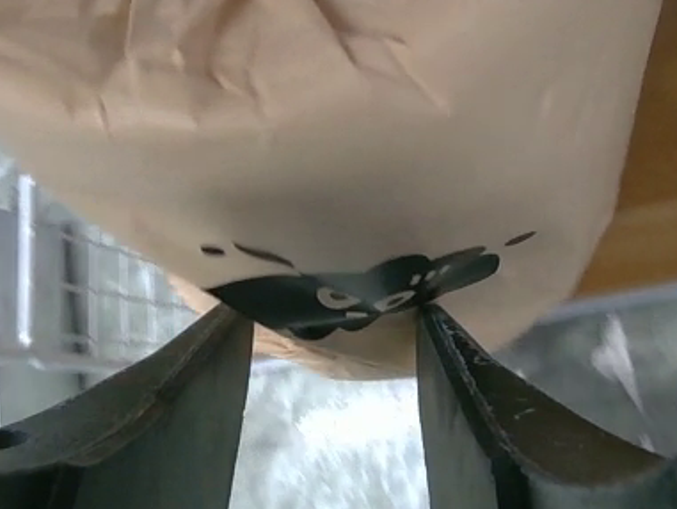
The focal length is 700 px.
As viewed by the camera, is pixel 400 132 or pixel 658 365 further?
pixel 658 365

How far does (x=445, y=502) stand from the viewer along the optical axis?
10.1 cm

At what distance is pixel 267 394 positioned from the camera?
23.1 cm

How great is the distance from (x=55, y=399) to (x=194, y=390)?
6.77 inches

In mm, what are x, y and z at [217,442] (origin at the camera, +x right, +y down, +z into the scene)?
(-21, 32, 120)

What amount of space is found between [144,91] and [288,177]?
0.069 feet

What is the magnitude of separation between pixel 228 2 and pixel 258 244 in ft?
0.12

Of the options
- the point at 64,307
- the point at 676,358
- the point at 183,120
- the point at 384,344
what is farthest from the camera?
the point at 64,307

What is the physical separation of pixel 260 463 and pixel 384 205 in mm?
151

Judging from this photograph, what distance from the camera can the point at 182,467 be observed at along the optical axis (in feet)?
0.32

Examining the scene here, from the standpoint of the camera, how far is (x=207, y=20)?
0.278ft

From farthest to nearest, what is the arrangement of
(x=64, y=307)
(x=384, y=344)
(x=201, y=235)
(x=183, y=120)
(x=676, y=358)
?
(x=64, y=307), (x=676, y=358), (x=384, y=344), (x=201, y=235), (x=183, y=120)

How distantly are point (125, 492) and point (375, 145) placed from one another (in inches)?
1.95

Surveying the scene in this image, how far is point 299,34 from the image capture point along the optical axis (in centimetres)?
8.4

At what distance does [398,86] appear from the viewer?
8.3cm

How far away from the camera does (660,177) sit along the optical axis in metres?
0.18

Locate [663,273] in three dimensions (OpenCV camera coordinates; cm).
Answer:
(8.5, 0.5, 17.9)

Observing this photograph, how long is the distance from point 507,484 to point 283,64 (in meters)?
0.05

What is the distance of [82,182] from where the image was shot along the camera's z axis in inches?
3.75

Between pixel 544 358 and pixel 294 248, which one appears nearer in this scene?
pixel 294 248

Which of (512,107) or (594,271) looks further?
(594,271)

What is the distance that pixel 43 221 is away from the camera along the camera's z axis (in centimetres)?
27.7

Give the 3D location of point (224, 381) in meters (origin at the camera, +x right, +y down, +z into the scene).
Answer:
(-0.020, 0.023, 0.126)
